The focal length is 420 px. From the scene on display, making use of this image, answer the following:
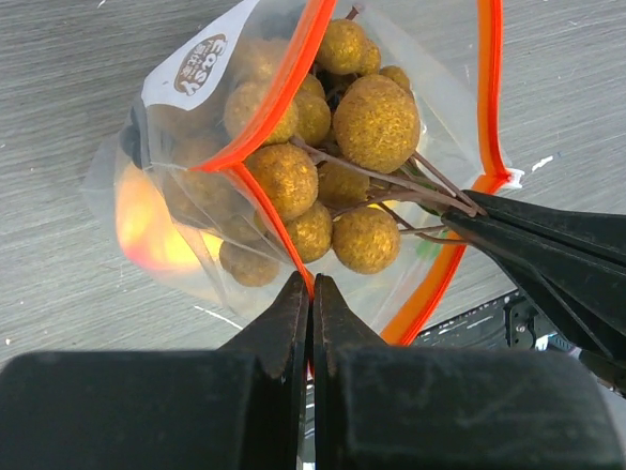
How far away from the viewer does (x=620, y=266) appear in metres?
0.129

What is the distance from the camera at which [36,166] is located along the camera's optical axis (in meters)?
0.296

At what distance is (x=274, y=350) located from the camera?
80 millimetres

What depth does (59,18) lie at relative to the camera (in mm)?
276

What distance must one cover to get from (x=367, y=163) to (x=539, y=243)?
0.226 ft

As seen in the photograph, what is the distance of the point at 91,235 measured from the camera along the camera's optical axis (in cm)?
32.3

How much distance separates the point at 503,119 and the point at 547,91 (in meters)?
0.064

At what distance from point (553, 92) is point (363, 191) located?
0.388m

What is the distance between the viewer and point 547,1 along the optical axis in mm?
413

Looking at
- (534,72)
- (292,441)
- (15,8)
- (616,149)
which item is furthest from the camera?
(616,149)

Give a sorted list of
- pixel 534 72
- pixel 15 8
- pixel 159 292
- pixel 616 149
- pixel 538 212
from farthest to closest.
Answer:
pixel 616 149, pixel 534 72, pixel 159 292, pixel 15 8, pixel 538 212

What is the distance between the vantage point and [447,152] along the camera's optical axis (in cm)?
42.0

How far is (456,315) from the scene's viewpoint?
0.497m

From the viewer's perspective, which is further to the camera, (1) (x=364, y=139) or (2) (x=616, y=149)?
(2) (x=616, y=149)

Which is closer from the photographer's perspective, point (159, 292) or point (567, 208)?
point (159, 292)

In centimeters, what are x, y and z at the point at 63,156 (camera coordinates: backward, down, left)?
(-30.0, -5.6, 18.0)

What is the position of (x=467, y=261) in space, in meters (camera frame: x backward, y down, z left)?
(-0.477, 0.030, -0.175)

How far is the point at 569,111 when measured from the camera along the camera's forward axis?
468mm

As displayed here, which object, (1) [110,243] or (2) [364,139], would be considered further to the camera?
(1) [110,243]

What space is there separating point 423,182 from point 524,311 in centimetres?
43.1

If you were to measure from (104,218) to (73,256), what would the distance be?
3.8 cm

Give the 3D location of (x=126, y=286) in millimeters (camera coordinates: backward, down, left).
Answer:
(-344, 42, 153)

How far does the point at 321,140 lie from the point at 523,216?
0.084 metres
